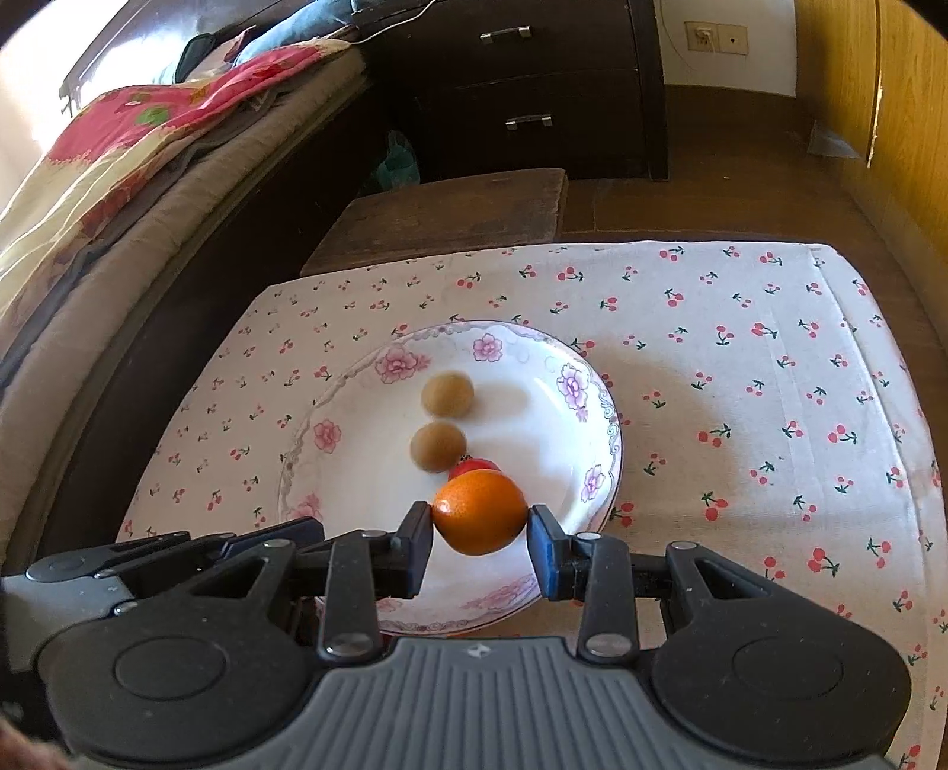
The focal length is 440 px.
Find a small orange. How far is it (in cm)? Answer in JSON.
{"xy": [479, 512], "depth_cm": 13.5}
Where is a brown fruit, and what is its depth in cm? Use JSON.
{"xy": [439, 445], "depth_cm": 22.8}
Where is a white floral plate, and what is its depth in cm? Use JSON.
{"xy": [541, 418], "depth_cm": 24.2}
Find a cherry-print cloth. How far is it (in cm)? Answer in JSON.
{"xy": [775, 431], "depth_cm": 20.3}
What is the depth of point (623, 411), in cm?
24.1
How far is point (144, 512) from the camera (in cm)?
28.7
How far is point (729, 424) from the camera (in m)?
0.215
